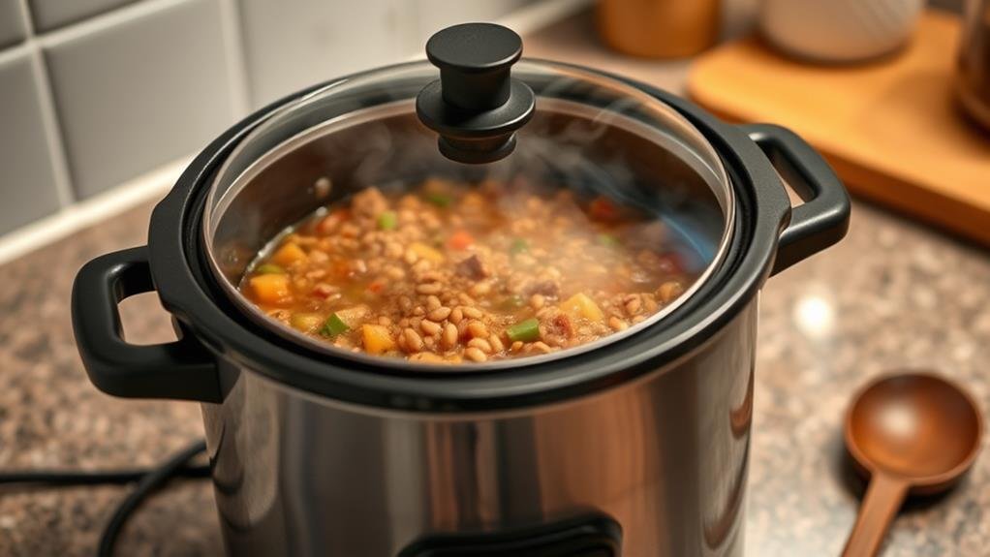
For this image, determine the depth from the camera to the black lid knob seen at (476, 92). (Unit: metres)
0.747 m
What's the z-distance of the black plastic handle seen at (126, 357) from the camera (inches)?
28.2 in
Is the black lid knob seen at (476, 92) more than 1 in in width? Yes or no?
yes
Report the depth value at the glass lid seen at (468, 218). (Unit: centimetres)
85.7 cm
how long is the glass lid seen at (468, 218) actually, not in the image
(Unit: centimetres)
23.1 cm
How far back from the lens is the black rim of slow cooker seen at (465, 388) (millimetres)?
677 mm
